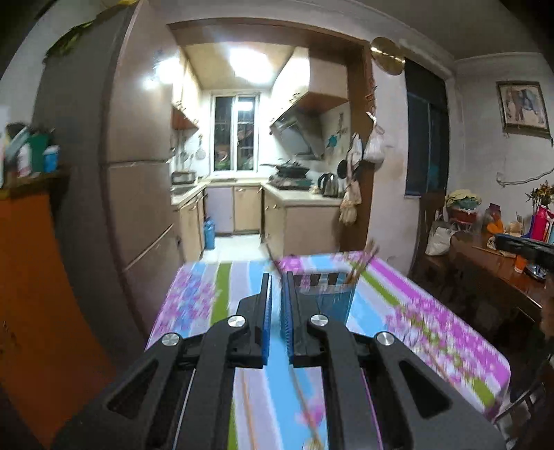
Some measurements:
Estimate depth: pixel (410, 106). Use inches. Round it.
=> About 53 inches.
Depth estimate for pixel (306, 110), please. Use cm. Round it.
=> About 198 centimetres.
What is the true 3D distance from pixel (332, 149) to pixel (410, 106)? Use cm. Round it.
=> About 90 centimetres.
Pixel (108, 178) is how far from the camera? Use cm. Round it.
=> About 49 centimetres.
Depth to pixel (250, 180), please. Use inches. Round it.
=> About 121 inches.
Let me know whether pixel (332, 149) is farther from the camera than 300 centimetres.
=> No.
